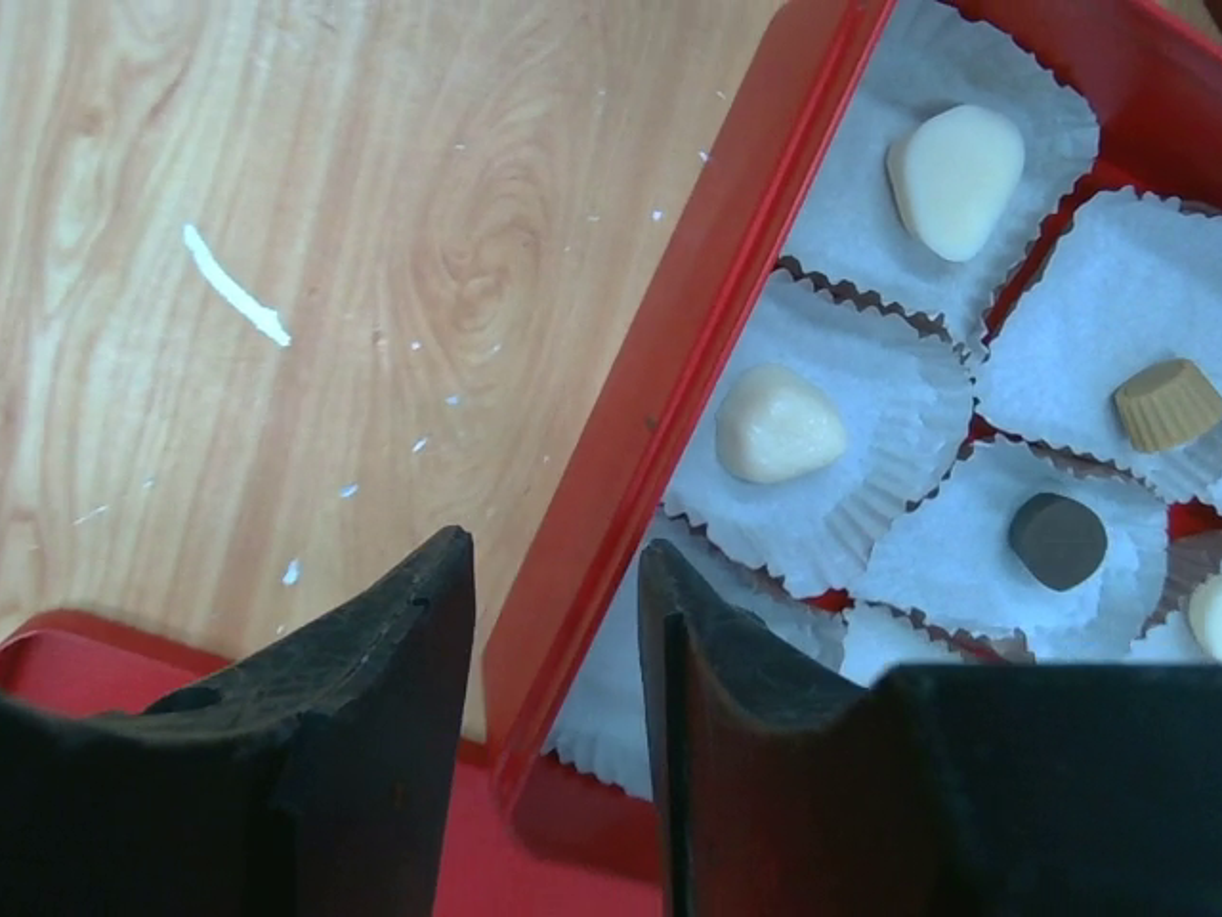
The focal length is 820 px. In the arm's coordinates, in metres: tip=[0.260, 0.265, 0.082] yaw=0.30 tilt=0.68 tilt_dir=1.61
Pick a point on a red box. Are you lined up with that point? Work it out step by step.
Red box: at (1215, 138)
Where the gripper would land if lowered straight down: (513, 470)
Offset right in the picture ≈ 0.151 m
Offset up in the picture ≈ 0.078 m
Picture right, in the arm's axes = (cos(yaw), sin(yaw)) = (cos(0.30), sin(0.30)) = (0.955, 0.296)
Picture up, in the arm's axes = (-sin(yaw), cos(yaw)) = (-0.296, 0.955)
Move = offset right · picture right + offset up · picture up = 0.151 · (0.955, 0.296) + 0.078 · (-0.296, 0.955) = (0.121, 0.119) m
Target = tip + move = (0.260, 0.265) + (0.121, 0.119) = (0.381, 0.384) m
Distance to move = √(0.121² + 0.119²) = 0.170 m
Lined up (within 0.02 m)? 0.170 ≥ 0.02, so no
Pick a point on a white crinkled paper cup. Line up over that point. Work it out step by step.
White crinkled paper cup: at (799, 526)
Where the gripper would land if lowered straight down: (513, 470)
Offset right in the picture ≈ 0.067 m
Offset up in the picture ≈ -0.012 m
Picture right, in the arm's axes = (cos(yaw), sin(yaw)) = (cos(0.30), sin(0.30)) = (0.955, 0.296)
Picture up, in the arm's axes = (-sin(yaw), cos(yaw)) = (-0.296, 0.955)
Move = offset right · picture right + offset up · picture up = 0.067 · (0.955, 0.296) + (-0.012) · (-0.296, 0.955) = (0.068, 0.008) m
Target = tip + move = (0.260, 0.265) + (0.068, 0.008) = (0.328, 0.273) m
Distance to move = √(0.068² + 0.008²) = 0.068 m
Lined up before the move (within 0.02 m)? 0.068 ≥ 0.02, so no
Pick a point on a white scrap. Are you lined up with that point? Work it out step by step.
White scrap: at (264, 319)
Where the gripper would land if lowered straight down: (513, 470)
Offset right in the picture ≈ -0.058 m
Offset up in the picture ≈ 0.039 m
Picture right, in the arm's axes = (cos(yaw), sin(yaw)) = (cos(0.30), sin(0.30)) = (0.955, 0.296)
Picture up, in the arm's axes = (-sin(yaw), cos(yaw)) = (-0.296, 0.955)
Move = offset right · picture right + offset up · picture up = -0.058 · (0.955, 0.296) + 0.039 · (-0.296, 0.955) = (-0.067, 0.020) m
Target = tip + move = (0.260, 0.265) + (-0.067, 0.020) = (0.193, 0.285) m
Distance to move = √((-0.067)² + 0.020²) = 0.070 m
Lined up (within 0.02 m)? 0.070 ≥ 0.02, so no
